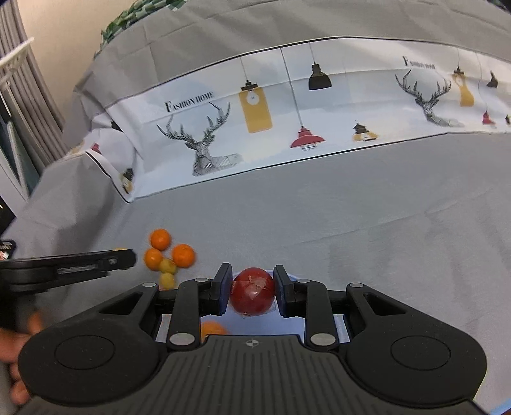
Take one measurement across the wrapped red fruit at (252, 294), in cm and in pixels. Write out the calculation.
Physical size ~ 2.9 cm
Endpoints: (250, 316), (255, 267)
Apparent size = sqrt((255 - 250)**2 + (316 - 267)**2) = 49 px
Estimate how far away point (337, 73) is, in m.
0.473
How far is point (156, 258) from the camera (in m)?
0.363
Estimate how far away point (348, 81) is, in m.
0.479
